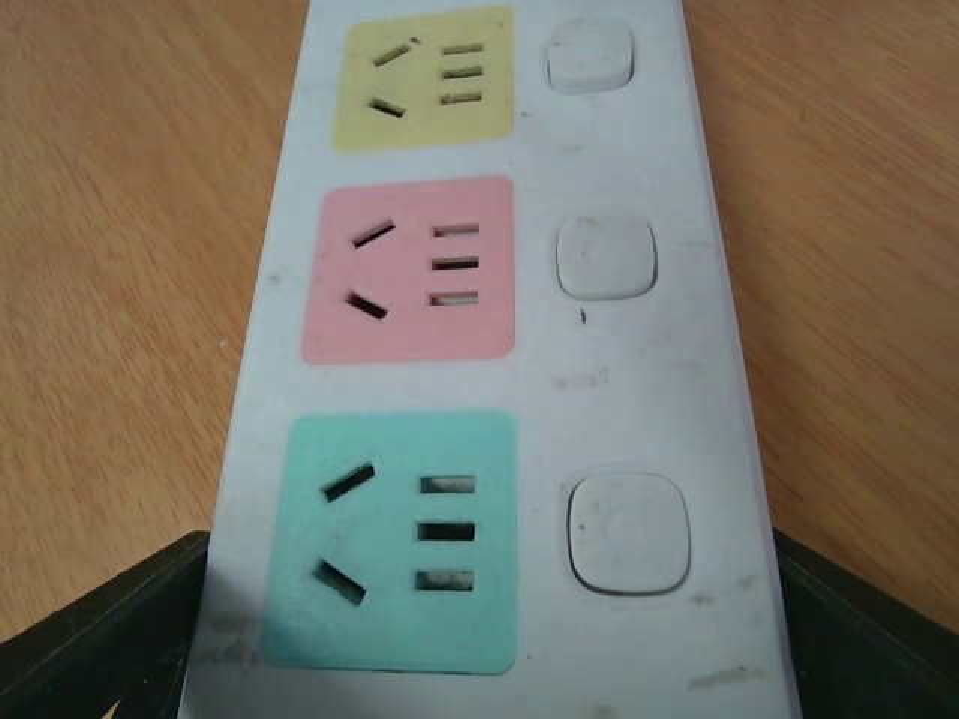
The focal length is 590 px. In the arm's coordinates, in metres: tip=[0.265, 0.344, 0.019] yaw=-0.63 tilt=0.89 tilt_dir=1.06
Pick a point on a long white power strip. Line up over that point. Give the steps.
Long white power strip: at (490, 508)
Spot straight below the gripper: (479, 564)
Offset right in the image ≈ 0.005 m
Offset up in the image ≈ 0.005 m
Image right, in the arm's axes = (cos(yaw), sin(yaw)) = (cos(-0.63), sin(-0.63)) = (0.808, -0.589)
Image up, in the arm's axes = (-sin(yaw), cos(yaw)) = (0.589, 0.808)
Move = offset right × image right + offset up × image up = 0.005 × (0.808, -0.589) + 0.005 × (0.589, 0.808) = (0.007, 0.001) m
New position = tip + move = (0.265, 0.344) + (0.007, 0.001) = (0.272, 0.345) m
Distance to move = √(0.007² + 0.001²) = 0.007 m
Lined up before the move (within 0.02 m)? 0.007 < 0.02, so yes
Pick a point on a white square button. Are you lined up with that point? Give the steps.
White square button: at (604, 250)
Spot straight below the gripper: (479, 564)
Offset right in the image ≈ 0.023 m
Offset up in the image ≈ 0.044 m
Image right, in the arm's axes = (cos(yaw), sin(yaw)) = (cos(-0.63), sin(-0.63)) = (0.808, -0.589)
Image up, in the arm's axes = (-sin(yaw), cos(yaw)) = (0.589, 0.808)
Move = offset right × image right + offset up × image up = 0.023 × (0.808, -0.589) + 0.044 × (0.589, 0.808) = (0.044, 0.022) m
New position = tip + move = (0.265, 0.344) + (0.044, 0.022) = (0.309, 0.366) m
Distance to move = √(0.044² + 0.022²) = 0.049 m
Lined up (within 0.02 m)? 0.049 ≥ 0.02, so no
